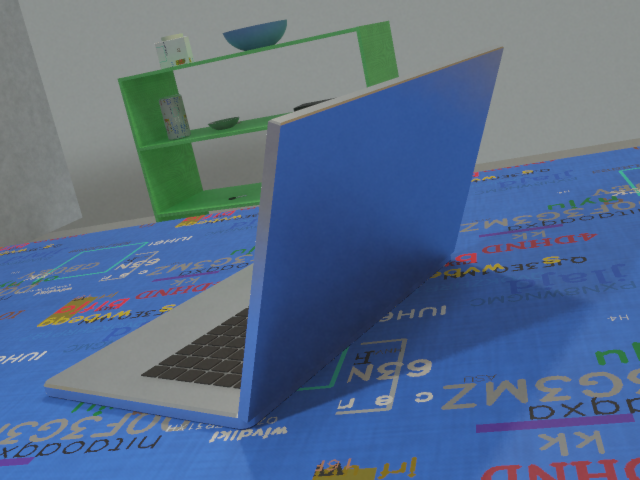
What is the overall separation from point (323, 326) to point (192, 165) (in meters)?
1.92

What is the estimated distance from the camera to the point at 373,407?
0.47m

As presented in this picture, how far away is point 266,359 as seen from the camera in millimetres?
462

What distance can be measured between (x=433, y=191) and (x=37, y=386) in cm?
37.0

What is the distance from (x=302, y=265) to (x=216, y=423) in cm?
12.4

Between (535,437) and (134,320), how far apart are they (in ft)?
1.50

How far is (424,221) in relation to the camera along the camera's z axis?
618 millimetres

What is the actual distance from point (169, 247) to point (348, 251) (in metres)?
0.56

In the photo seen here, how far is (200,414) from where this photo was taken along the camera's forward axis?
0.49 m

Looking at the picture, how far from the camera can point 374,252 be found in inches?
21.63

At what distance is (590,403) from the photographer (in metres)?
0.42

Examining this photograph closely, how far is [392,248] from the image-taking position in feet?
1.90

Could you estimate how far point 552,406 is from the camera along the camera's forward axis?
0.43m

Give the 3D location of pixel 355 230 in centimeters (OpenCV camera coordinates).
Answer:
(2.4, -0.6, 50.6)

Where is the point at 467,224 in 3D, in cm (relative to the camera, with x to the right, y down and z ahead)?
(16.5, -1.7, 83.1)

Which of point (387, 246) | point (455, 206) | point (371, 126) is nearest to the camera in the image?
point (371, 126)

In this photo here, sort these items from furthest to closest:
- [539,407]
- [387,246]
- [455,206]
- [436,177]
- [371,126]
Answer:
[455,206], [436,177], [387,246], [371,126], [539,407]

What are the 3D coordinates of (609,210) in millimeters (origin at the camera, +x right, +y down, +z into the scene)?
(301, -31, 772)

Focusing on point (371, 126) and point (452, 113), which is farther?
point (452, 113)

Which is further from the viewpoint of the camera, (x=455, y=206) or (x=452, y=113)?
(x=455, y=206)

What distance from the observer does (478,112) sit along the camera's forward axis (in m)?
0.64

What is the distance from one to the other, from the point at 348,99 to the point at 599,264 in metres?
0.31
